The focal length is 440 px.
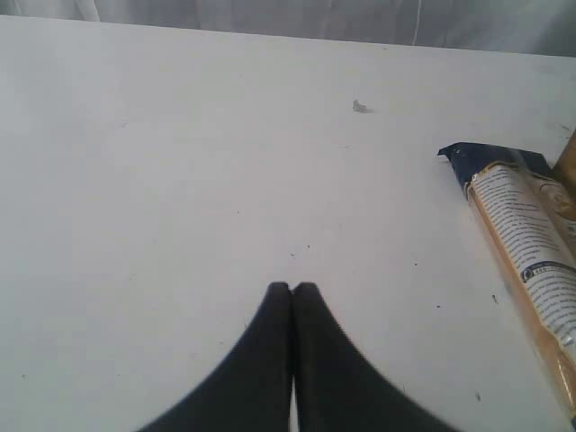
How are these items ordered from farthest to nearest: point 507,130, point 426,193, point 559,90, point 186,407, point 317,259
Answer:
point 559,90
point 507,130
point 426,193
point 317,259
point 186,407

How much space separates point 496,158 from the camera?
0.368m

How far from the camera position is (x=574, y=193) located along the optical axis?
0.373 meters

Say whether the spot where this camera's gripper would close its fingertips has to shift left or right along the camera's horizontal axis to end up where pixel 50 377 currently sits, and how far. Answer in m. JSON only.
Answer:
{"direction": "left", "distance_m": 0.121}

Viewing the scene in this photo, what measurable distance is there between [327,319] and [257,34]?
2.077 ft

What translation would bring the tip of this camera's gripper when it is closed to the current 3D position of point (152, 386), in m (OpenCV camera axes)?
(-0.069, 0.063, 0.105)

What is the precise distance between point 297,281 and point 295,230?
0.049 meters

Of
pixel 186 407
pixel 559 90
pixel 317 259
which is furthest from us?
pixel 559 90

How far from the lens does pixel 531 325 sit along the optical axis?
0.259 metres

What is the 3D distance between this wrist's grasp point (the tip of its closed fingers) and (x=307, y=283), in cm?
16.3

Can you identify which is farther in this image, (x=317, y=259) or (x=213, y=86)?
(x=213, y=86)

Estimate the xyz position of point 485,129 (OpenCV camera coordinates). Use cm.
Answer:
(20.6, -7.0, 46.1)

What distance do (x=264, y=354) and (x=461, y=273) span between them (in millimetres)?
247

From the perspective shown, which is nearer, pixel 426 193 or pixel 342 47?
pixel 426 193

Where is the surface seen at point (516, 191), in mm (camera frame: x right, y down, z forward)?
(169, -4, 329)

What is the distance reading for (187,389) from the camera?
223 millimetres

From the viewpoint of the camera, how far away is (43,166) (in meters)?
0.372

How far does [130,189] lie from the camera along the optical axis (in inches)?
13.85

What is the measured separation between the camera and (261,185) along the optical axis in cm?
36.3

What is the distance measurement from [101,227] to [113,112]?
17.3 centimetres

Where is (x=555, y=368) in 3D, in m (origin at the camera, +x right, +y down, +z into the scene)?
(0.143, 0.091, 0.237)

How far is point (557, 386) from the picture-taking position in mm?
233

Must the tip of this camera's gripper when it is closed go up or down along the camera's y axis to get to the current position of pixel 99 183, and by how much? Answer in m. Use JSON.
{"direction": "up", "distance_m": 0.042}

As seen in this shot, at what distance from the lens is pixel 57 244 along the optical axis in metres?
0.302

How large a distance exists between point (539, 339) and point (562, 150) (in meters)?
0.253

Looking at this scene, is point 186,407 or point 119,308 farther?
point 119,308

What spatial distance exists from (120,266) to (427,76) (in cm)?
44.6
